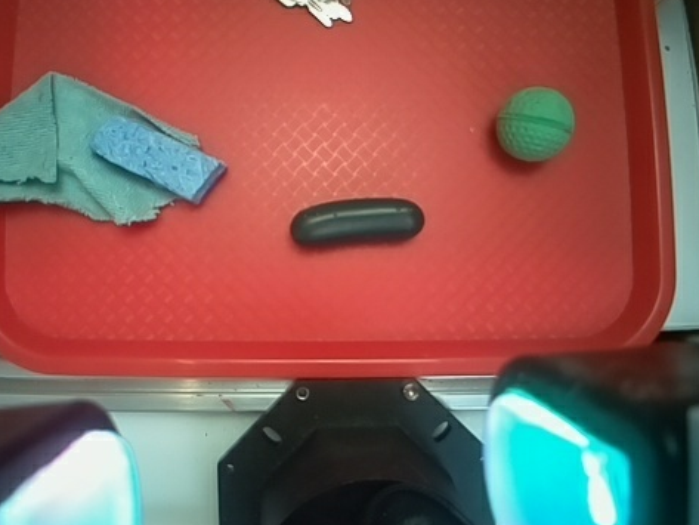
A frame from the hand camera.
What's the range from the camera to the pickle? Use millimetres. Leave out the unit.
272
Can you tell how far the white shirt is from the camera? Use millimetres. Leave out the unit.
not in the image
